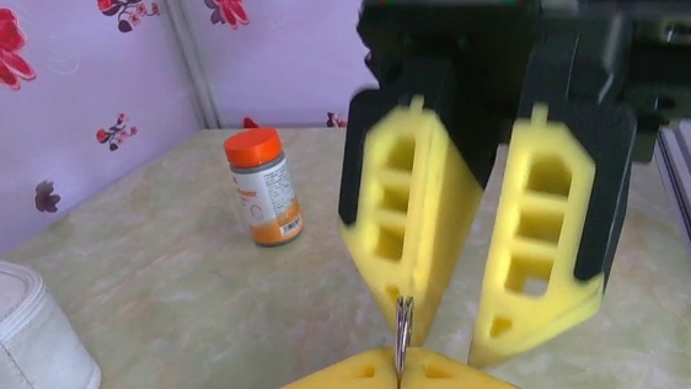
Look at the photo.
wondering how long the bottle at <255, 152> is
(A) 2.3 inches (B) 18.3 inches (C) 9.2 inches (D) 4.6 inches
D
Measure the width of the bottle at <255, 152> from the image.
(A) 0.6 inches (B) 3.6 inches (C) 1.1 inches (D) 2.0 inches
D
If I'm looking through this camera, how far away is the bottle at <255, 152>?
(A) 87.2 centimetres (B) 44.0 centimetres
B
